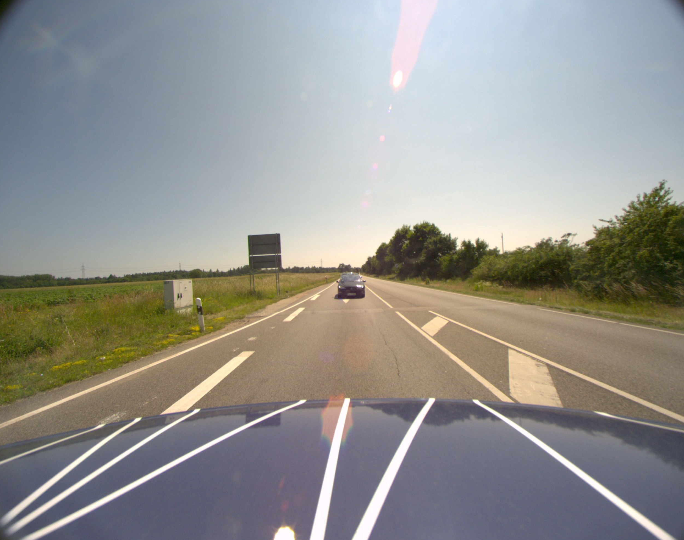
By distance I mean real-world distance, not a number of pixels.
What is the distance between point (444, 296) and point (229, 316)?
12114 mm

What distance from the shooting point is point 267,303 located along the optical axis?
14.4m

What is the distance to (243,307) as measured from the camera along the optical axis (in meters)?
13.2

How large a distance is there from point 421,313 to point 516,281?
13.7 metres

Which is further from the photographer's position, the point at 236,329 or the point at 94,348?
the point at 236,329

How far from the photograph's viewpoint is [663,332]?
19.3ft

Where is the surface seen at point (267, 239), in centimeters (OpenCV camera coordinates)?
(-515, -213, 1771)

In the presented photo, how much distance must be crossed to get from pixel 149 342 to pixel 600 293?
17.8 m

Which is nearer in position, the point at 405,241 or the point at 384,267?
the point at 405,241

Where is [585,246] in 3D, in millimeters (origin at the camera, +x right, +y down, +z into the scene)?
(13352, -1262, 13383)

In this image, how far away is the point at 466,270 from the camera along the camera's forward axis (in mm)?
26872

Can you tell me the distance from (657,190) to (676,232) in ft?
37.2

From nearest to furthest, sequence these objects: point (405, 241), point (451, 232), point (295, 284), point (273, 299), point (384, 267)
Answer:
1. point (273, 299)
2. point (295, 284)
3. point (451, 232)
4. point (405, 241)
5. point (384, 267)

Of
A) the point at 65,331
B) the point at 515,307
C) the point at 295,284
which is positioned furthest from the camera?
the point at 295,284

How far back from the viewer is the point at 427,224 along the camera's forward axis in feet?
149

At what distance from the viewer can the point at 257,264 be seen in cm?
1768

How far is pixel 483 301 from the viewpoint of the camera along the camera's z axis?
39.9 feet

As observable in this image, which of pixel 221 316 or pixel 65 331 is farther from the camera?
pixel 221 316

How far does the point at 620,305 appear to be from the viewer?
10.6 meters

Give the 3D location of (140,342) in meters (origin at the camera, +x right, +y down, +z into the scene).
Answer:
(-5.47, 1.97, 6.92)

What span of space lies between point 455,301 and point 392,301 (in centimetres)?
331

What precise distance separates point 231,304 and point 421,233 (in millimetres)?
37213

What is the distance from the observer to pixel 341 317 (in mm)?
9289
